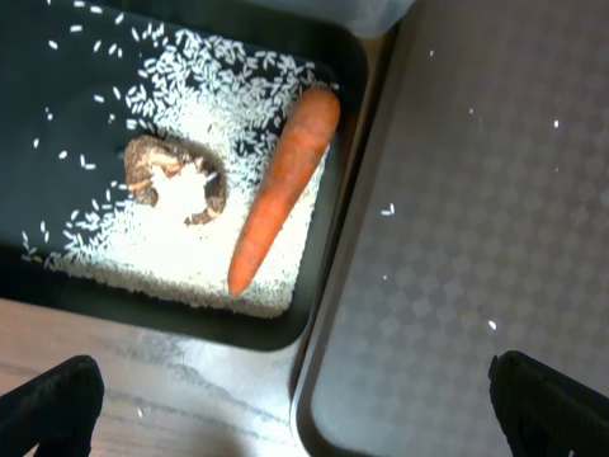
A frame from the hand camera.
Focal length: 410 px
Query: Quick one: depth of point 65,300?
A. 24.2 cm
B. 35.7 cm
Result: A. 24.2 cm
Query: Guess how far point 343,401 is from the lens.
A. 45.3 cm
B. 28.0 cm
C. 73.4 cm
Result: B. 28.0 cm
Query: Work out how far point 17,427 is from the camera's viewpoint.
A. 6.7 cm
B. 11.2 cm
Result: A. 6.7 cm
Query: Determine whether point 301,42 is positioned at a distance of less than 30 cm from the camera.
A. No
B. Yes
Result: B. Yes
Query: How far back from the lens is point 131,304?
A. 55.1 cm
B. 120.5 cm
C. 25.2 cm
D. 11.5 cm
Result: C. 25.2 cm
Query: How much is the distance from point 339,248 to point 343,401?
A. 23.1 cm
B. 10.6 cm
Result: B. 10.6 cm
